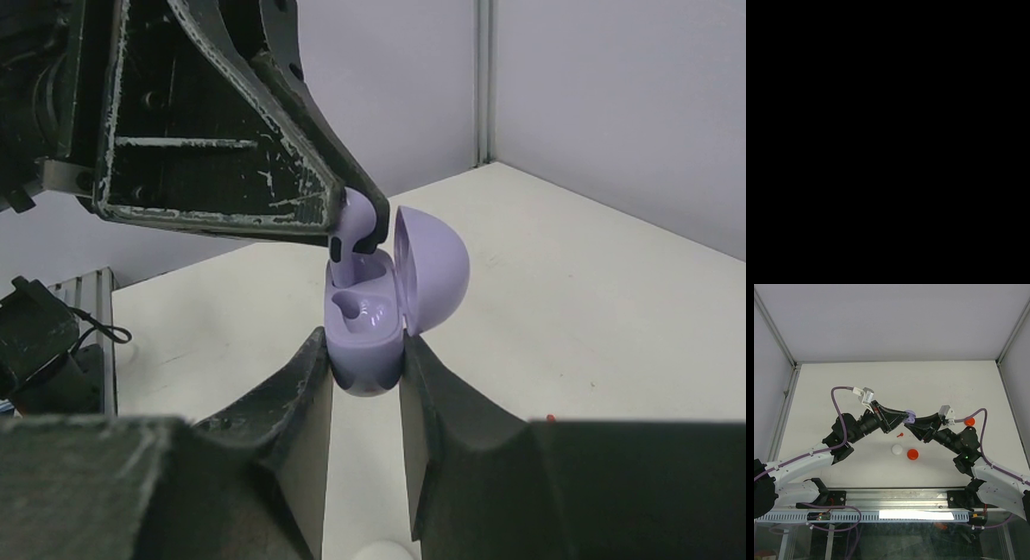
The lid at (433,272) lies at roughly 112 millimeters from the camera.
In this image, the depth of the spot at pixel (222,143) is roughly 133 millimeters.
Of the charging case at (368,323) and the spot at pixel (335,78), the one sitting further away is the spot at pixel (335,78).
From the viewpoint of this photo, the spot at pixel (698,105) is 554 millimeters away.
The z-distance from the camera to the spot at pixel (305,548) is 80 millimeters.
